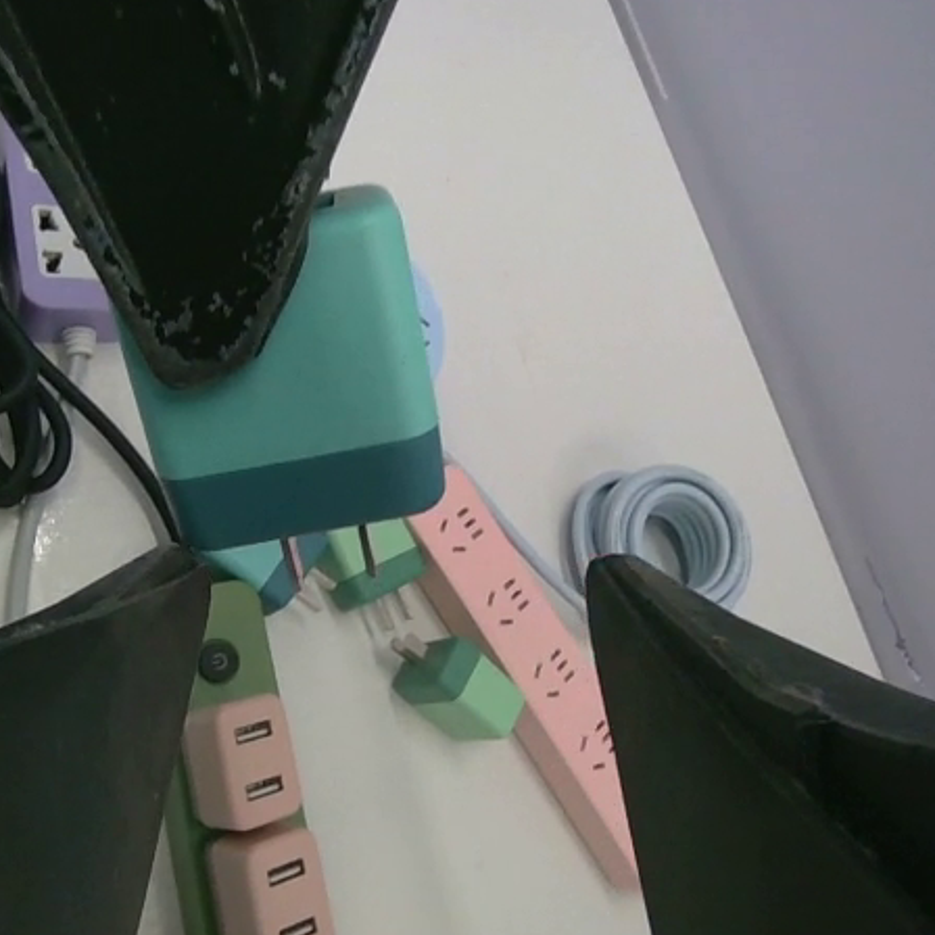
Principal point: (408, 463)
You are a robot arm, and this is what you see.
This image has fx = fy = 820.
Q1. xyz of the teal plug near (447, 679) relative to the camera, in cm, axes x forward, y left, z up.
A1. [35.4, -1.7, -9.3]

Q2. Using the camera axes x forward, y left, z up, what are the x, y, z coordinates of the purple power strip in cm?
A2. [33.2, 14.0, 6.9]

